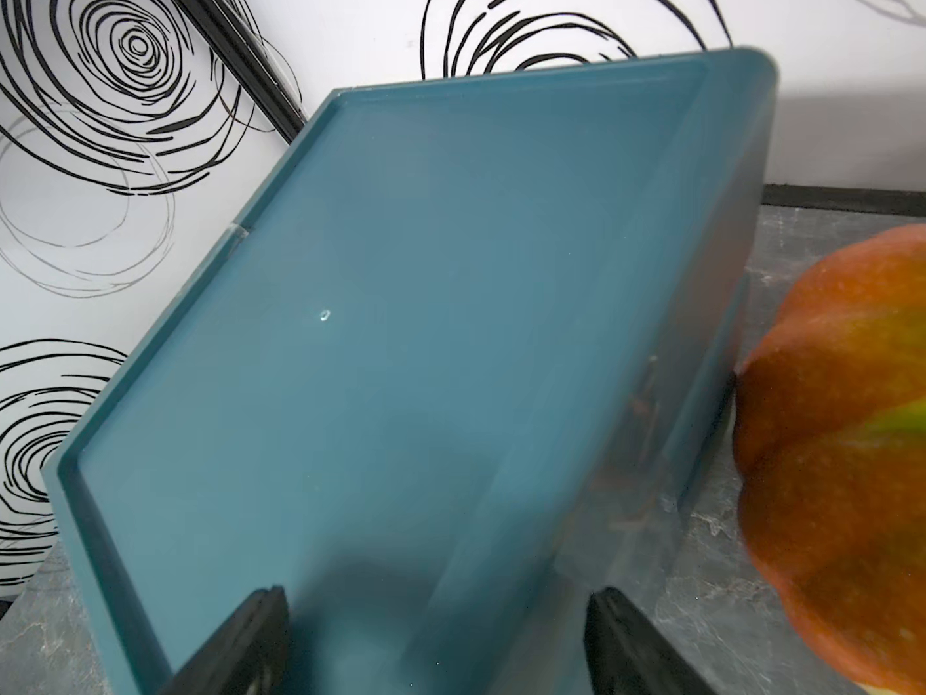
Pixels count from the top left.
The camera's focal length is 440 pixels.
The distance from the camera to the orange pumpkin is 14 cm.
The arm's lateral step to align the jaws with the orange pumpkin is 15 cm right.
